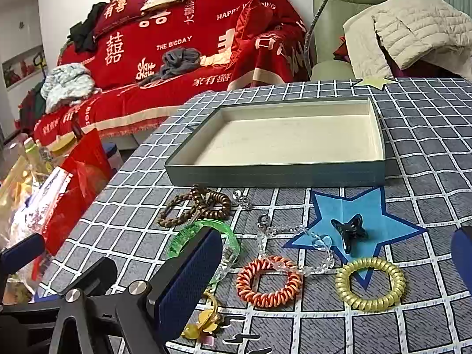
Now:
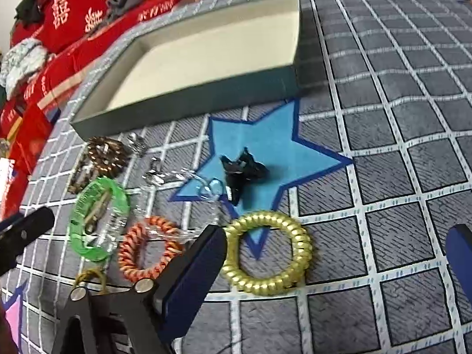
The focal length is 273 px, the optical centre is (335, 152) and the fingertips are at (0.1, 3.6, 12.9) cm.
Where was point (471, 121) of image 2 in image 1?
out of view
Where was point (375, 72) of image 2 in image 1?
[435, 171]
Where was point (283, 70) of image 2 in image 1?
[373, 164]
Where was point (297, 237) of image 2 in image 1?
[396, 273]
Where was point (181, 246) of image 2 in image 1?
[305, 278]
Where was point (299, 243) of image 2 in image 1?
[397, 277]
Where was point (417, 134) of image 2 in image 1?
[466, 214]
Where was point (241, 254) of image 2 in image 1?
[352, 286]
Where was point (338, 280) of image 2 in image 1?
[423, 301]
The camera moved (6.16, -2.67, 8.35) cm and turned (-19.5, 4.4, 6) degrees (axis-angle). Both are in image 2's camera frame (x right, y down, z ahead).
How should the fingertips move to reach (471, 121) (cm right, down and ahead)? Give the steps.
Match in image 1: out of view, so can't triangulate
Depth ≈ 20.0 cm
Right of the camera ≈ 11.1 cm
Down from the camera ≈ -2.5 cm
From the fingertips = (right, down, depth) - fingertips = (11.1, -2.5, 20.0) - (0.1, 3.6, 12.9) = (11.0, -6.1, 7.1) cm
If I closed now, would that point be between the fingertips? no
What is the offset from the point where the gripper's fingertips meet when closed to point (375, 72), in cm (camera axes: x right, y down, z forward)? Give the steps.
Match in image 1: (435, 171)
Lens distortion: too large to triangulate
Depth ≈ 24.7 cm
Right of the camera ≈ 3.8 cm
Down from the camera ≈ -7.5 cm
From the fingertips = (right, down, depth) - fingertips = (3.8, -7.5, 24.7) - (0.1, 3.6, 12.9) = (3.7, -11.1, 11.8) cm
If I closed now, would that point be between the fingertips? no
